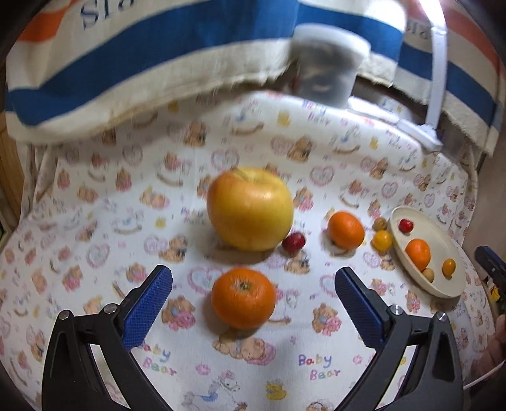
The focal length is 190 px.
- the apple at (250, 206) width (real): 81 millimetres.
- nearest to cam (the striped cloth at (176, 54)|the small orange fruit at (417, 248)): The striped cloth.
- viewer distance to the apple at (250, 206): 165 millimetres.
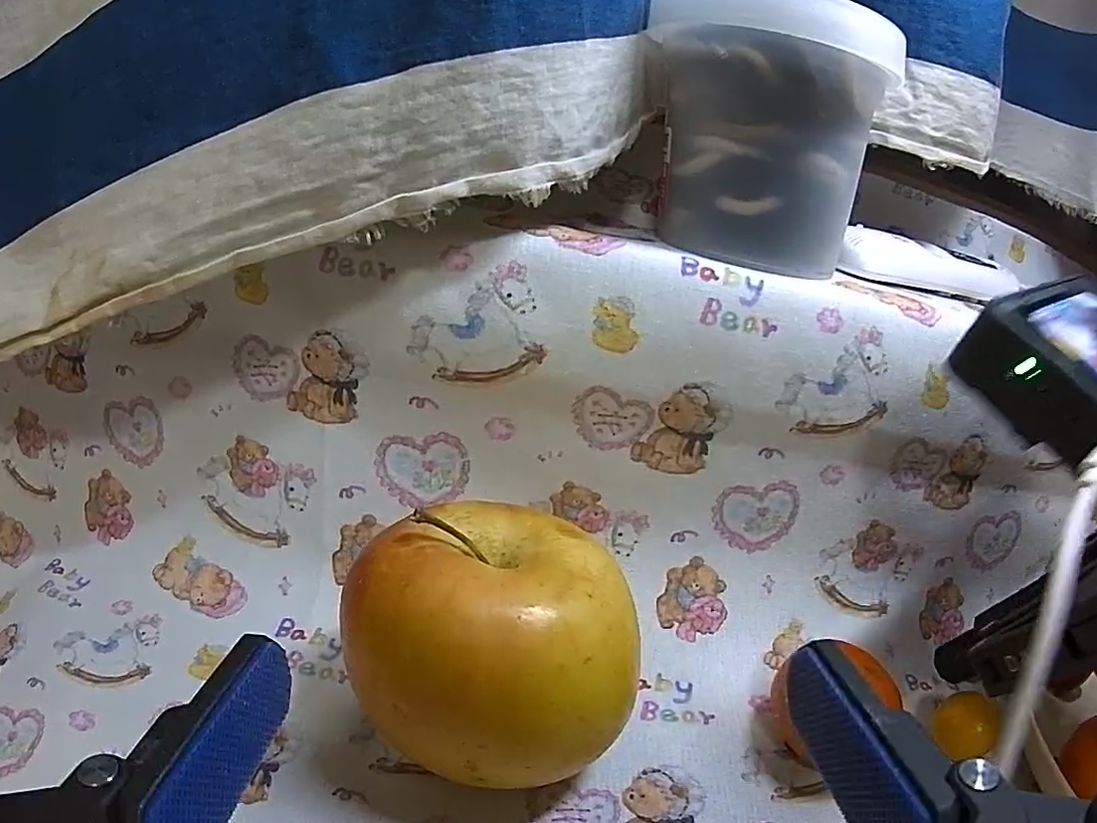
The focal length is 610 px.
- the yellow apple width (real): 81 millimetres.
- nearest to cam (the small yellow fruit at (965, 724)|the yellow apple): The yellow apple.
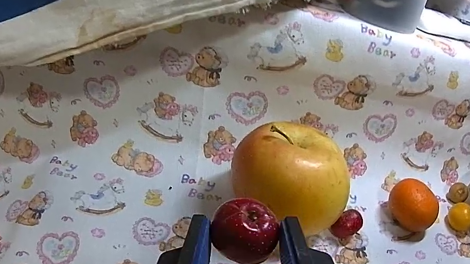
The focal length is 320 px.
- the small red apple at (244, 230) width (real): 27 millimetres.
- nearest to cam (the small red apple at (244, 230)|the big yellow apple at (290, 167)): The small red apple.
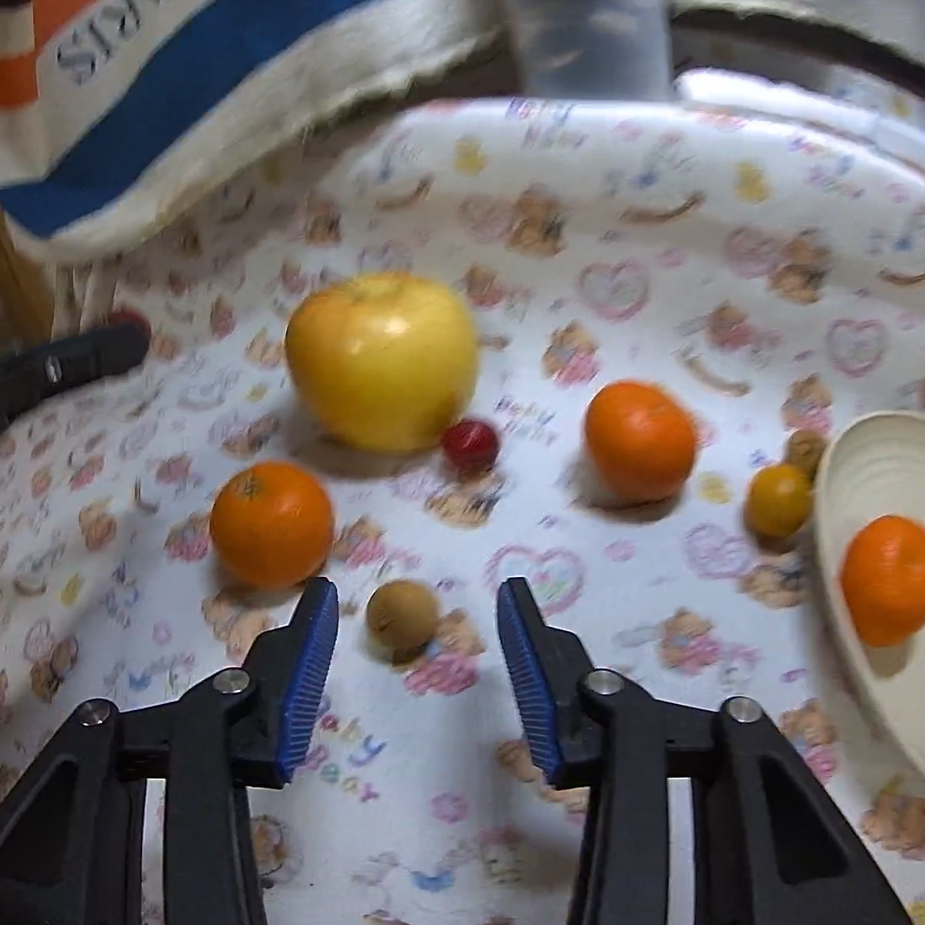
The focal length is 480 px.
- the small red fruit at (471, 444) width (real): 24 millimetres.
